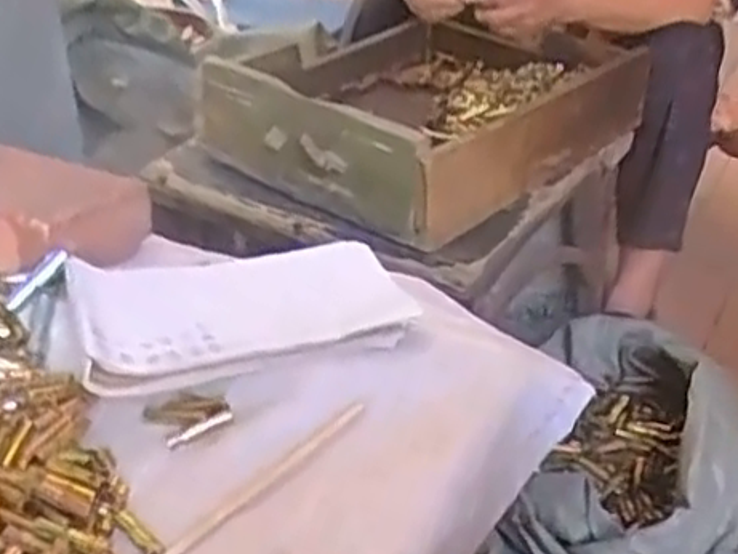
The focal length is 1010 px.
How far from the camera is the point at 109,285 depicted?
2.167 feet

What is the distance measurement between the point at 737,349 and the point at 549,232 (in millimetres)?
502

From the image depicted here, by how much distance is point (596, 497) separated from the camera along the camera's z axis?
1.157m

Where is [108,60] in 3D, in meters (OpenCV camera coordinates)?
(-0.367, -0.305, 1.491)

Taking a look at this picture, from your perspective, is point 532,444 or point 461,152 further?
point 461,152

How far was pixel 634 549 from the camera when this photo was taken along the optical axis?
1065mm

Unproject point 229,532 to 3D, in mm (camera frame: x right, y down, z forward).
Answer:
(-70, 129, 507)

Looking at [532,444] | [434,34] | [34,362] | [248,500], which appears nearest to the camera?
[248,500]

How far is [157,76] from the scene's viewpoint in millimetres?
1514

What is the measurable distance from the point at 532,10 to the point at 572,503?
0.595 meters

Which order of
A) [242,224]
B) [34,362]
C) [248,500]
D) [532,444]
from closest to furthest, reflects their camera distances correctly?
[248,500] < [532,444] < [34,362] < [242,224]

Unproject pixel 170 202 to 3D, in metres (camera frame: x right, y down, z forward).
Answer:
(-0.224, -0.083, 1.178)

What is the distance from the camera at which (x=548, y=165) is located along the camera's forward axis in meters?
1.157

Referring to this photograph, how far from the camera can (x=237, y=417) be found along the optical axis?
59.1 centimetres

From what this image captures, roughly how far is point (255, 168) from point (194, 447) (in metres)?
0.599

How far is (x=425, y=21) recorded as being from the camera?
1.356m

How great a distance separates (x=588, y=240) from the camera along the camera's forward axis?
1.370 metres

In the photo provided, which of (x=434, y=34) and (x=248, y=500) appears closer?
(x=248, y=500)

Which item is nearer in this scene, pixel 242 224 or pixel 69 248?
pixel 69 248

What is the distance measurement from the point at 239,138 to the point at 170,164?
4.00 inches

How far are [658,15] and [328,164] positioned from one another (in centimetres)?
63.2

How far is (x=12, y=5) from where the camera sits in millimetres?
937

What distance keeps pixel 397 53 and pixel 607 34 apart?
293 millimetres
